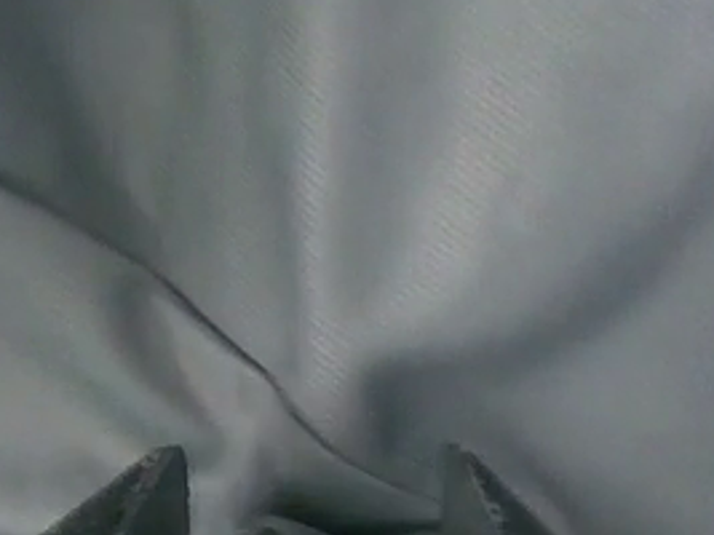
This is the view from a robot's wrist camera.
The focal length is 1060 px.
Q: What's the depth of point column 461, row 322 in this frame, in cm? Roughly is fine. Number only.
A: 17
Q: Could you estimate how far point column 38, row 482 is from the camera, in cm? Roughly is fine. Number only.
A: 20
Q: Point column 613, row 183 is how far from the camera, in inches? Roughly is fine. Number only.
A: 6
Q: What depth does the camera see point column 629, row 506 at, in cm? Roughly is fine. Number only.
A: 17
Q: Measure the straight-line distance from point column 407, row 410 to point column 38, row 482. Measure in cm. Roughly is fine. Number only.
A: 8
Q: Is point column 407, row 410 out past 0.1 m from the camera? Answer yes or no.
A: Yes.
